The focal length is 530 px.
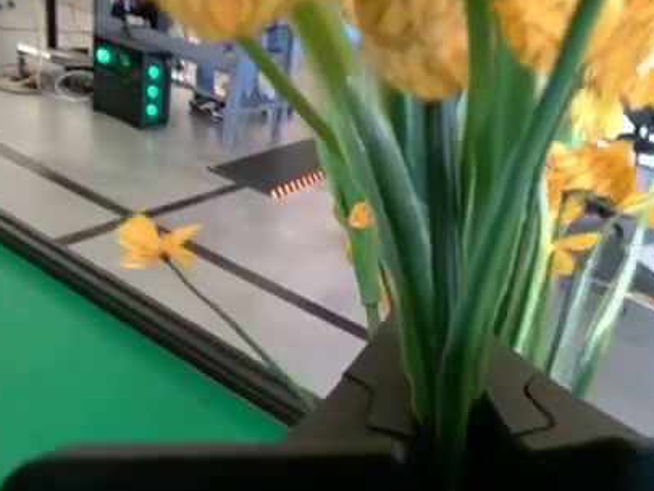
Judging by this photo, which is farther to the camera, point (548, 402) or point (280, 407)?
point (280, 407)

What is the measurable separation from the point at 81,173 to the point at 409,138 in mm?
2988

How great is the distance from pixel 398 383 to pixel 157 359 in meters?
0.36

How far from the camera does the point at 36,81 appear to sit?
385.6 cm

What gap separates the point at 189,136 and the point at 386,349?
3679 millimetres

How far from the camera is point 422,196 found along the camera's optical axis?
0.235ft

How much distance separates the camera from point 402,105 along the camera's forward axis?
69 mm

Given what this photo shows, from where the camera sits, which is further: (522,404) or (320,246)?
(320,246)

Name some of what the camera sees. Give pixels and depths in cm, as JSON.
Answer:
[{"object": "yellow flowers", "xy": [536, 18], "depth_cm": 6.2}]

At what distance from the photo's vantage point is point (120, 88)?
352.6cm

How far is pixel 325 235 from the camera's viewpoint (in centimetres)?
259.7

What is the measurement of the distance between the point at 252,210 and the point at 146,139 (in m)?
1.11

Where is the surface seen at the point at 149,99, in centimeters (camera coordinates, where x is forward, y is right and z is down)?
(351.4, -116.0, -96.0)

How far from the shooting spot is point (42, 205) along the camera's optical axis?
2.39 metres

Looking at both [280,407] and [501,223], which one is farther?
[280,407]

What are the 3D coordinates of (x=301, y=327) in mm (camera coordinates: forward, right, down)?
(1891, -90, 293)

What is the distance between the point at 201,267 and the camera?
7.028 feet

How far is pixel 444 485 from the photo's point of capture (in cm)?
7.2
